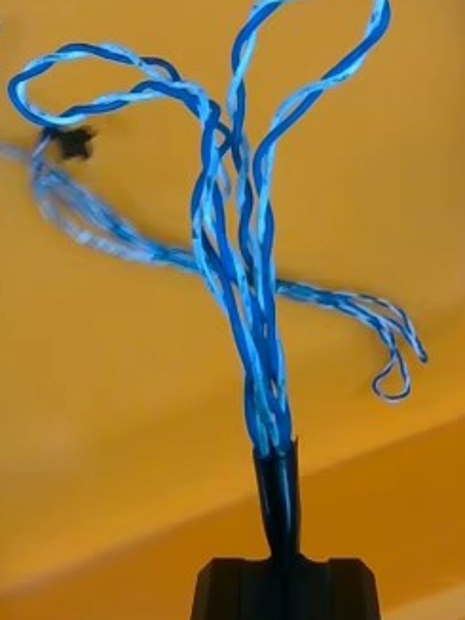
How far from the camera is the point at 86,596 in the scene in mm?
283

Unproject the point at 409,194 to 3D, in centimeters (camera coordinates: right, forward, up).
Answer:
(5.9, 24.6, 3.9)

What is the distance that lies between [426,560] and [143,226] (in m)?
0.141

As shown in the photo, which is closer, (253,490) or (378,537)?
(378,537)

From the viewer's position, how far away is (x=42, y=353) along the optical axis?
25.8 cm

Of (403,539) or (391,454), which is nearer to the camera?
(403,539)

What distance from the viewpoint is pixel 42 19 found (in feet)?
0.688

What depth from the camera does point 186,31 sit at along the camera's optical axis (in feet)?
0.706

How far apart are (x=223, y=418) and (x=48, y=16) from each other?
148 millimetres

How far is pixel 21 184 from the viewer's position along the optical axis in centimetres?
23.0

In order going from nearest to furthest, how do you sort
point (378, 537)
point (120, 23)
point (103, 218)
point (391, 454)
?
point (120, 23) → point (103, 218) → point (378, 537) → point (391, 454)

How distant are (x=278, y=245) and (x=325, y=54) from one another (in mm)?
64

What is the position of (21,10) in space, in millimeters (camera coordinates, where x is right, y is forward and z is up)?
(-60, 208, 85)

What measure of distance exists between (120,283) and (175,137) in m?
0.052

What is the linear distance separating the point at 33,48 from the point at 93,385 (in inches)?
4.49

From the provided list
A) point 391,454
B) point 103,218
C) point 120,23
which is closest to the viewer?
point 120,23

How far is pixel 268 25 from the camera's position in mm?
217

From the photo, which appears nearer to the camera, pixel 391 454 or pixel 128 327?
pixel 128 327

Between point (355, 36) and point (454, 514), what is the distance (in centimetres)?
16.2

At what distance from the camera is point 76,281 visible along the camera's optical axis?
0.247 m

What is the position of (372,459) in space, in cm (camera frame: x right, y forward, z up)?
(5.3, 28.9, -5.6)

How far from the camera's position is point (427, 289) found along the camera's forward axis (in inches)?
10.37

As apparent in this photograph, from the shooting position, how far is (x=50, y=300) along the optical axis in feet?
0.818
